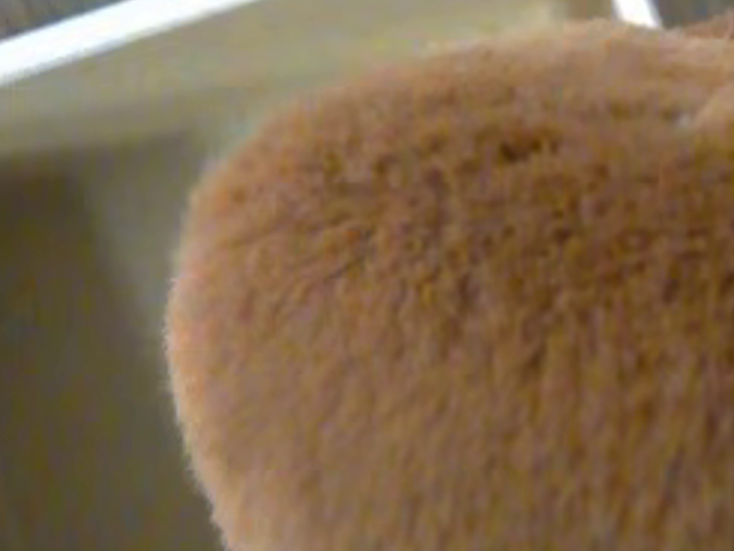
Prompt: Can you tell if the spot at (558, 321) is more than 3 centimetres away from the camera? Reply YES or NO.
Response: YES.

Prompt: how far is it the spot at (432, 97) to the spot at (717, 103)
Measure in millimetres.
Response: Approx. 23 millimetres.

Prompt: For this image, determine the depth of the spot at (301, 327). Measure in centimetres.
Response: Approx. 7.1 centimetres.

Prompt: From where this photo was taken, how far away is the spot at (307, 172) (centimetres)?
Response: Approx. 7.5 centimetres.

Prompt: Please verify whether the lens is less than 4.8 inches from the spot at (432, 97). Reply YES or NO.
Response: YES.

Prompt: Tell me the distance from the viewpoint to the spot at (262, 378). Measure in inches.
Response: Approx. 2.8 inches.

